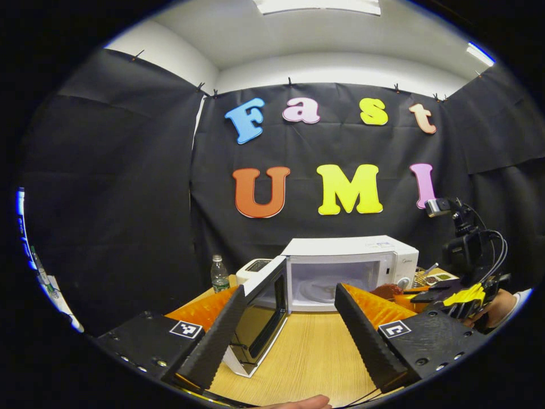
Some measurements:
Depth-wise, of the spot at column 226, row 261 and the spot at column 320, row 286, the nearer is the spot at column 320, row 286.
Relative to the camera, the white microwave seen at column 351, row 247 sits at a depth of 50.3 cm.
Comparing how far the spot at column 293, row 326 and the spot at column 280, row 91 are from the camera, the farther is the spot at column 280, row 91.
From the viewpoint of this photo, the spot at column 398, row 175 is 78.3 cm away.
